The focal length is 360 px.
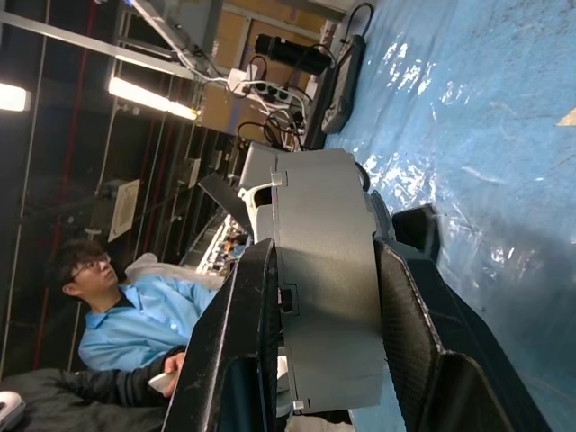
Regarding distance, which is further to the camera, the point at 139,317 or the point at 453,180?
the point at 139,317

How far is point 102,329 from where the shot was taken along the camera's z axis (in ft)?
3.388

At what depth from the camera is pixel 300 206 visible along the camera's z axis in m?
0.098

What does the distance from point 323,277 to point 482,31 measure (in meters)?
0.281

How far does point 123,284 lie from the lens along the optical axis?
1.089 m

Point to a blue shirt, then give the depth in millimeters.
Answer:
[118, 334], 1030 millimeters

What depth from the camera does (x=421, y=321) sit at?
65 mm

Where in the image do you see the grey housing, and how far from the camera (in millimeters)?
[324,271], 89 millimeters

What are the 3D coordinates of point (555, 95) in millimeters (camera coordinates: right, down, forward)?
(141, -62, 182)

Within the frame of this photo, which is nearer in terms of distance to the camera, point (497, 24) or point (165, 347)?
point (497, 24)

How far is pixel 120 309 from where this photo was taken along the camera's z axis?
3.444 feet

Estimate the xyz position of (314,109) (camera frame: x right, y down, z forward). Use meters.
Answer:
(0.066, -0.230, 0.767)

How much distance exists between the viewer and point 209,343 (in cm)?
6.5

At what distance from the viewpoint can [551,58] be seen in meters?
0.194

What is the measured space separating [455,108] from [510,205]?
0.386 ft

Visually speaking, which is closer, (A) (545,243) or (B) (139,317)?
(A) (545,243)

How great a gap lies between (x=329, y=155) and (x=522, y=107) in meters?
0.157

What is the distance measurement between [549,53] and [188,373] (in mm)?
244

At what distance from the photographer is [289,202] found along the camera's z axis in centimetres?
9.9
